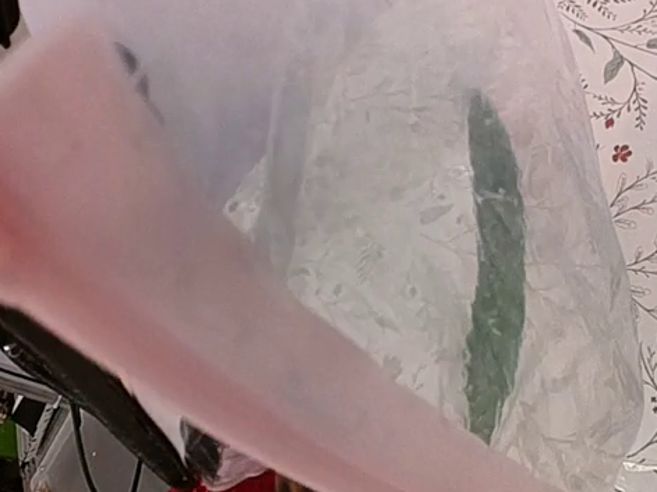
Find out if the spot at pixel (207, 487) is farther than 18 cm from the camera
No
Estimate the camera's range to the spot at pixel (594, 485).
23.5 cm or so.
For my depth test, please say which of the spot at pixel (24, 360) and the spot at pixel (159, 423) is the farther object.
The spot at pixel (24, 360), I'd say.
Between the spot at pixel (645, 258) and the spot at pixel (49, 349), which is further from where the shot was taken?
My answer is the spot at pixel (645, 258).
Give the depth of the spot at pixel (601, 98) relative to the camera.
Depth: 34.1 cm.
The spot at pixel (645, 258) to the spot at pixel (207, 487), how far?
Just about 31.0 cm.
